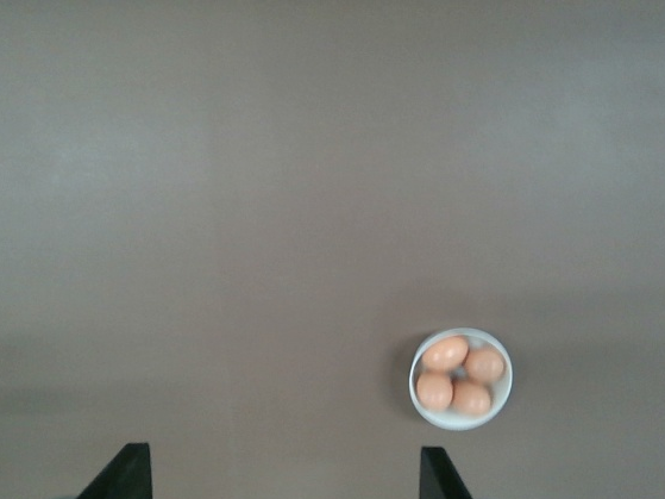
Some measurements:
1. Can you tell me the distance from the gripper's fingers to the brown egg at 444,356 (inches)? No need to be exact. Leave out the unit.
16
